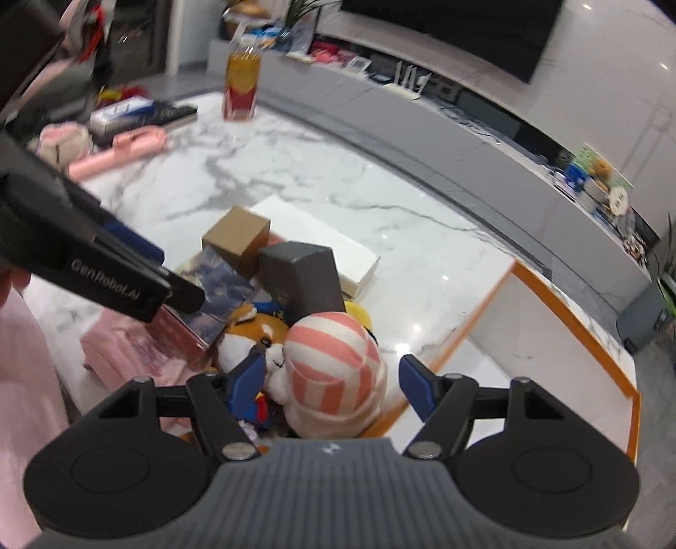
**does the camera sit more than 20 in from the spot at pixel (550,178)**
yep

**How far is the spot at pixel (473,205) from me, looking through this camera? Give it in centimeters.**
147.4 cm

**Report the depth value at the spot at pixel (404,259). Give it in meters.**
0.406 m

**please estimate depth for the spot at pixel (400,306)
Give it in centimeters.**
35.1 cm

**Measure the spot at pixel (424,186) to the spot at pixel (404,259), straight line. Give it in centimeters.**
119.4 cm

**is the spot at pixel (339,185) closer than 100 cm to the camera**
yep

